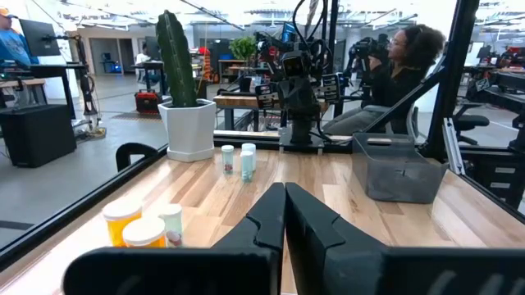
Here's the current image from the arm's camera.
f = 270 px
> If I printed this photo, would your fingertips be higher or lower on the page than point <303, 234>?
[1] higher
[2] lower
1
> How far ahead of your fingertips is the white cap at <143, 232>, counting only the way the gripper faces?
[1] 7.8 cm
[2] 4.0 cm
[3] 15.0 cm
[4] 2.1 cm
3
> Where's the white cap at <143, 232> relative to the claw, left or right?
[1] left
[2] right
1
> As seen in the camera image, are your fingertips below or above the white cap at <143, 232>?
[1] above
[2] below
1
